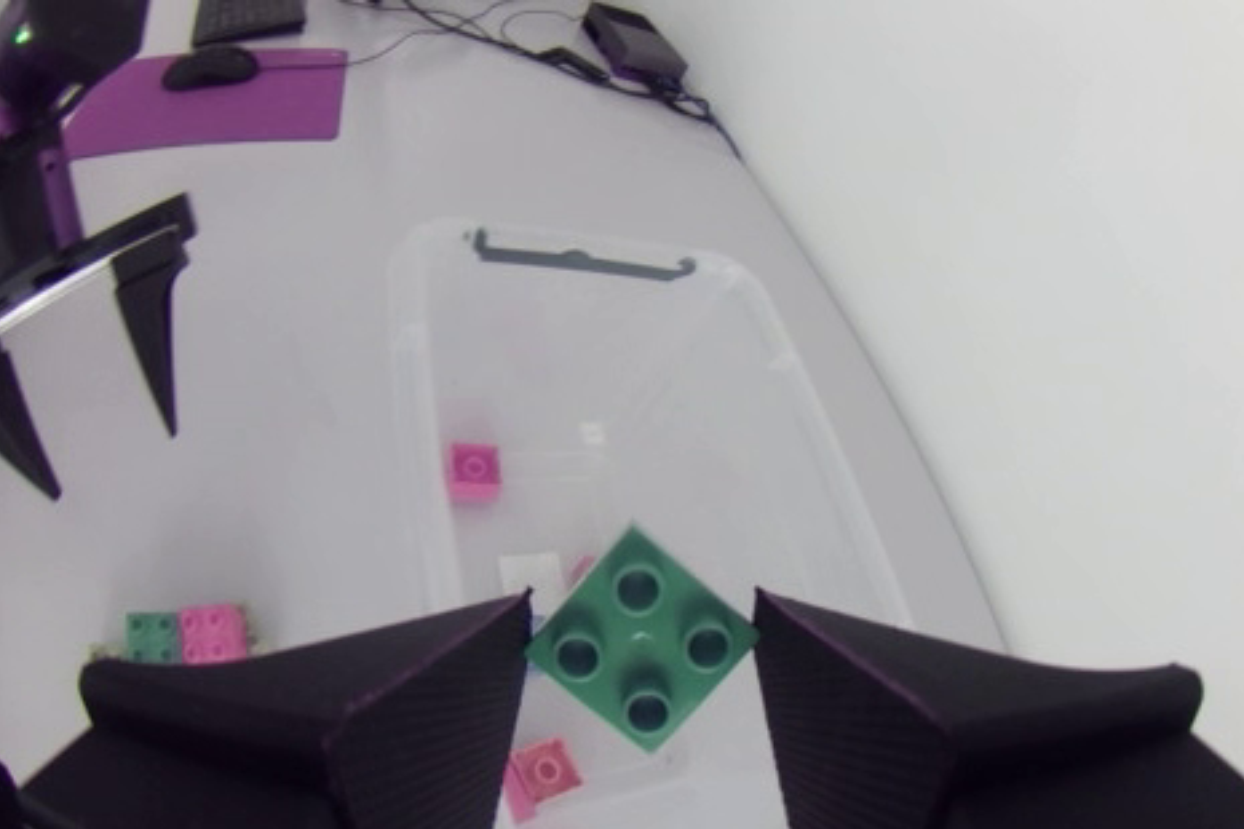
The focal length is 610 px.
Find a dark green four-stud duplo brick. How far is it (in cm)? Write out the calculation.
Pixel: (640, 637)
Opposite edges: (578, 587), (705, 698)
Apparent size = √((705 - 578)² + (698 - 587)²) = 169 px
Actual size ≈ 3.5 cm
Distance from the camera = focal length · actual size / apparent size = 610 · 3.5 / 169 = 12.6 cm
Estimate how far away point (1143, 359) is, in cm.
39.9
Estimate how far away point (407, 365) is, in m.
0.20
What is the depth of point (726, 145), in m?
0.84
